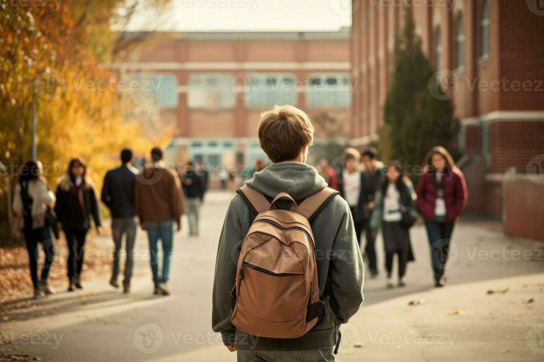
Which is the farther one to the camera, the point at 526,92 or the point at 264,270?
the point at 526,92

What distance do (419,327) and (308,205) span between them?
4.29 meters

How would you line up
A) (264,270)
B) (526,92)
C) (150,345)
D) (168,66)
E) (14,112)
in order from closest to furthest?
1. (264,270)
2. (150,345)
3. (14,112)
4. (526,92)
5. (168,66)

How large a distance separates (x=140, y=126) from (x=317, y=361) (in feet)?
89.3

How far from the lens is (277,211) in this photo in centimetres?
277

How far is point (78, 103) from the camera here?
14078 mm

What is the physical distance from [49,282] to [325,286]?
787cm

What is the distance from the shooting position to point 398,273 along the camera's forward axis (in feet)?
31.0

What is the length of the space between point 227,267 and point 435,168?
7.02m

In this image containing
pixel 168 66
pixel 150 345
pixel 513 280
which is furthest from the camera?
pixel 168 66

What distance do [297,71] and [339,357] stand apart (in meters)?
49.6

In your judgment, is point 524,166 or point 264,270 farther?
point 524,166

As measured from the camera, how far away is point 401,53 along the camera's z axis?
2244cm

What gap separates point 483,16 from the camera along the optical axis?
20625mm

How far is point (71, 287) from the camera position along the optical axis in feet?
29.5

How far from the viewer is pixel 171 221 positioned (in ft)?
29.3

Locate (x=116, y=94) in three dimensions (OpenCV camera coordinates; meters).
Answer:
(-3.97, -2.21, 16.45)

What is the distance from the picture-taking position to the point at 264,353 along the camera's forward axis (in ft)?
9.37

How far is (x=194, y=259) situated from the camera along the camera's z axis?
12.4 metres

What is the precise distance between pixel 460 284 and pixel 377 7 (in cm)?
2924

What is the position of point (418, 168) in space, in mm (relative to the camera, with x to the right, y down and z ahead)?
(4631, -392, 20391)

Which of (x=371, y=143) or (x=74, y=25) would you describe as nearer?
(x=74, y=25)

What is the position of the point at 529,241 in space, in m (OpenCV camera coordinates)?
(5.40, 1.28, 13.53)
